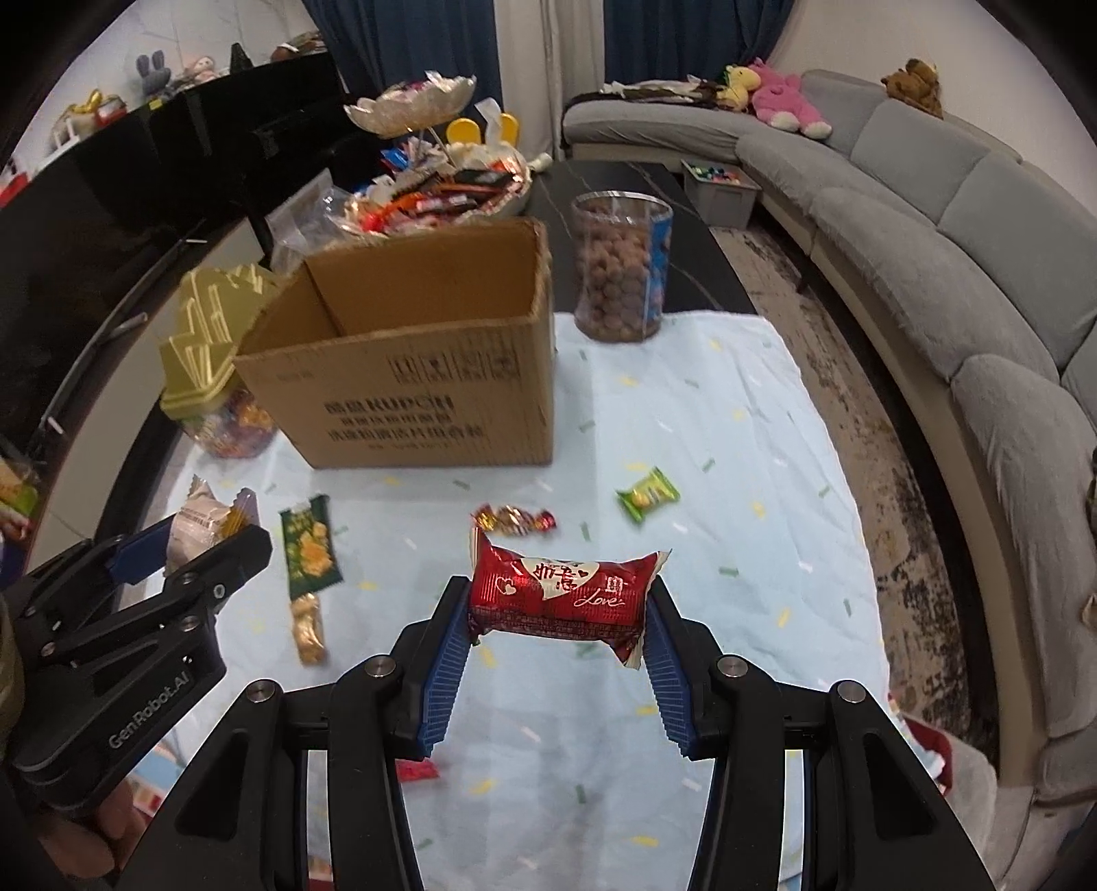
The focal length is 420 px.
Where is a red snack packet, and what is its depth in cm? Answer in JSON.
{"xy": [523, 595], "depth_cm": 10.3}
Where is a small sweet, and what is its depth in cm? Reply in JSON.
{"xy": [653, 490], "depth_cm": 31.6}
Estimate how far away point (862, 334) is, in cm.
102.0
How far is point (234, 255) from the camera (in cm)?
109.6
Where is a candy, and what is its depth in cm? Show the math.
Position in the image: (512, 521)
Opposite edges: (473, 514), (554, 527)
Size in pixels = √((554 - 473)² + (527 - 514)²) = 82 px
Actual size ≈ 6.3 cm
Distance = focal length × actual size / size in pixels = 420 × 6.3 / 82 = 32.3 cm
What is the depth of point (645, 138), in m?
1.328
